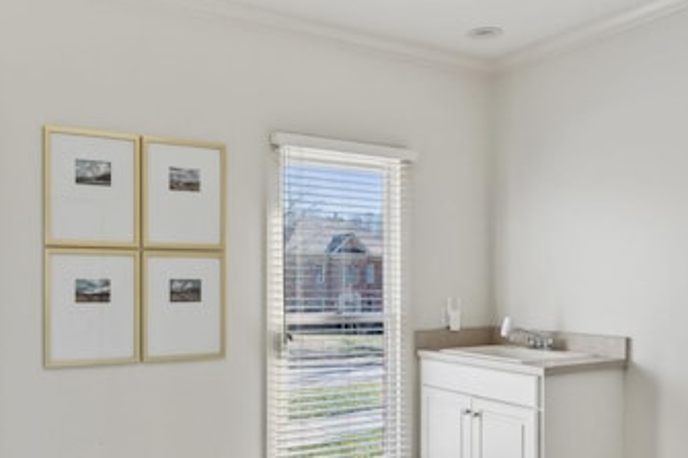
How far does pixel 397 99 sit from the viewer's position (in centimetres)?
414

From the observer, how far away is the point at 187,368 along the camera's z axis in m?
3.27

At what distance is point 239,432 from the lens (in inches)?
134

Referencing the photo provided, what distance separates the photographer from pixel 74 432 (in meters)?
2.93

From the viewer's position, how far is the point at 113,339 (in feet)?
10.1

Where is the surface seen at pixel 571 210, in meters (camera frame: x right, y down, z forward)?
(1.32, -0.09, 4.01)

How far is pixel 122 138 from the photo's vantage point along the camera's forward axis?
3.17 meters

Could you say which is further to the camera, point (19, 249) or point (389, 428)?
point (389, 428)

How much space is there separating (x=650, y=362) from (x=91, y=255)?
2.90 m

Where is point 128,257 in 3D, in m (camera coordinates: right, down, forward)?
(-1.06, 0.14, 3.14)

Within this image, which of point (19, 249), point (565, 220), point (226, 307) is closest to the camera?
point (19, 249)

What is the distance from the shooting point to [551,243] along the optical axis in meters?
4.12

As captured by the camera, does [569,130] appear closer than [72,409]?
No

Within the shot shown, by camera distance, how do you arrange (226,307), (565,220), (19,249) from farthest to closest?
(565,220) > (226,307) > (19,249)

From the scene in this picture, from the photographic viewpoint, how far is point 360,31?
3.93 meters

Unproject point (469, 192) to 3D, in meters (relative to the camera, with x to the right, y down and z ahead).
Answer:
(0.81, -0.23, 4.43)

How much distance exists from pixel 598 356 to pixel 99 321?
8.84 ft

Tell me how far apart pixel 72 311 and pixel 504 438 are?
228 centimetres

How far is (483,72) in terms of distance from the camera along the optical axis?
4549mm

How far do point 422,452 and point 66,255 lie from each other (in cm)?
239

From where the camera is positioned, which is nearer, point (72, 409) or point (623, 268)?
point (72, 409)

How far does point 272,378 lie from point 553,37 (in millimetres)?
2557

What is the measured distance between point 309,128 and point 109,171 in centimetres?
116
